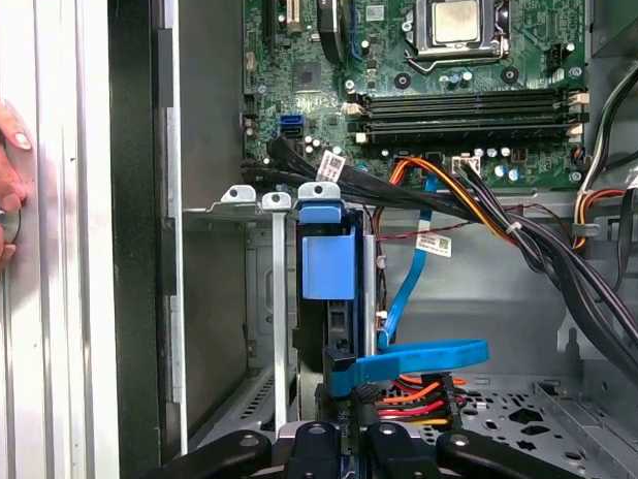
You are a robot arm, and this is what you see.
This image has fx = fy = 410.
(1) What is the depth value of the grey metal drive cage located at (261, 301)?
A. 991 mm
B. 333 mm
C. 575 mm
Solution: B. 333 mm
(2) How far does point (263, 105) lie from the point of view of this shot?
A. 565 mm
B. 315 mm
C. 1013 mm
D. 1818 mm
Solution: B. 315 mm
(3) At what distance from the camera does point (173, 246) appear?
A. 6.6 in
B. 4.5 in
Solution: A. 6.6 in
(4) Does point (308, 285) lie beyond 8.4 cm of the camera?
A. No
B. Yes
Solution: B. Yes
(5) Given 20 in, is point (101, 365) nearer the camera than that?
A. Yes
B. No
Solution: A. Yes
